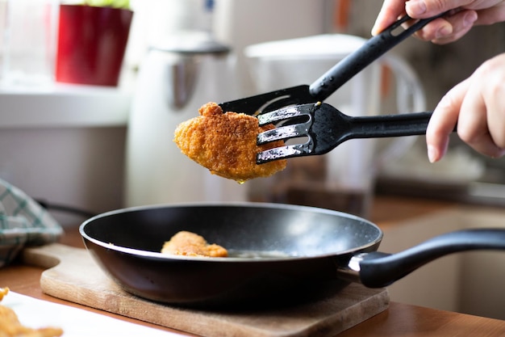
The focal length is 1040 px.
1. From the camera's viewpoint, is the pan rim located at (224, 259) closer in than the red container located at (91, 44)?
yes
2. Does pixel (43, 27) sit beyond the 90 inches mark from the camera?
no
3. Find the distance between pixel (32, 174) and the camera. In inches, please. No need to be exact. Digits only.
57
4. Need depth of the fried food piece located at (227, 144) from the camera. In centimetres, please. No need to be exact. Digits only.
102
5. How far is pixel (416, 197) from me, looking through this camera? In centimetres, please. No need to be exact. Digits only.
203
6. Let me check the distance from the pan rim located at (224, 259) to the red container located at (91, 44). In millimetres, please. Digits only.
657
